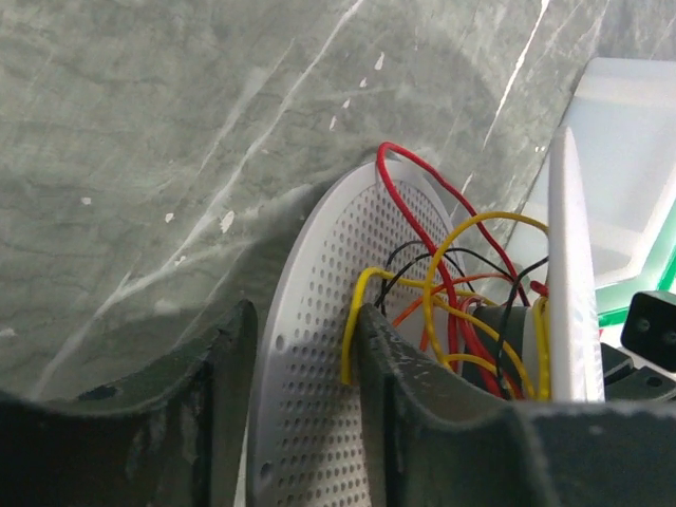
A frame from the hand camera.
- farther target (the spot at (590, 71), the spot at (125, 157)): the spot at (590, 71)
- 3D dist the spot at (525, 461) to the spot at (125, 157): 11 centimetres
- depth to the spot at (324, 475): 14 centimetres
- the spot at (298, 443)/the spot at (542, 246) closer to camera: the spot at (298, 443)
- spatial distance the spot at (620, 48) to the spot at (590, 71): 7 centimetres
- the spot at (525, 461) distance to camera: 3 centimetres
